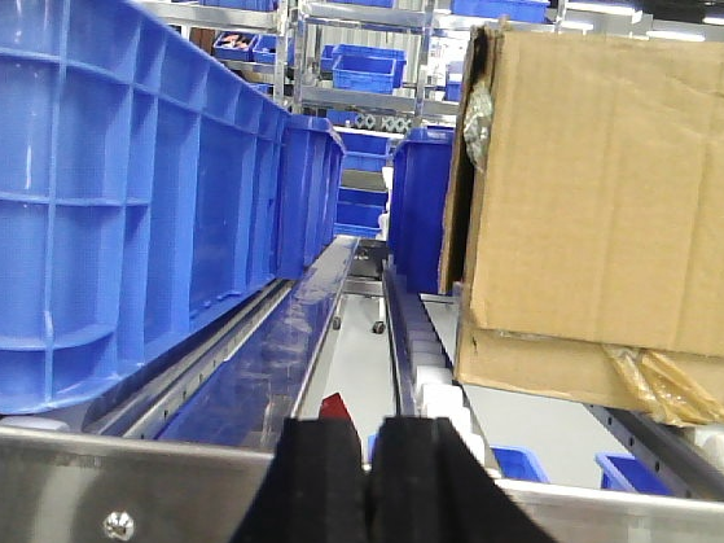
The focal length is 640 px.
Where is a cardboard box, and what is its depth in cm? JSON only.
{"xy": [623, 193], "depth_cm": 32.6}
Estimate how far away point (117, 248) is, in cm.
26.6
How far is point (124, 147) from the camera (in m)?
0.260
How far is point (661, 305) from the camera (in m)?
0.331
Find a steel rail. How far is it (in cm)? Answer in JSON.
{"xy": [106, 519], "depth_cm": 18.1}
